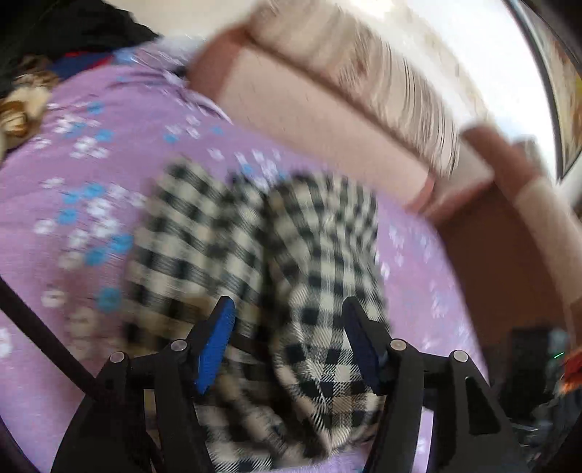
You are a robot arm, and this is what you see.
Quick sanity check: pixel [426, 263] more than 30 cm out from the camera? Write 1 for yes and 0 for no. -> 1
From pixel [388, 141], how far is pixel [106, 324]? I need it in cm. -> About 65.8 cm
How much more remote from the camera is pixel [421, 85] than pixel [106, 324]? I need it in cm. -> About 34.8 cm
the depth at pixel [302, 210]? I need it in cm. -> About 22.1 cm
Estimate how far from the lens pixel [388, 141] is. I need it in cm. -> About 51.2 cm
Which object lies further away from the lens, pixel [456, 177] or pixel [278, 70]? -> Pixel [456, 177]
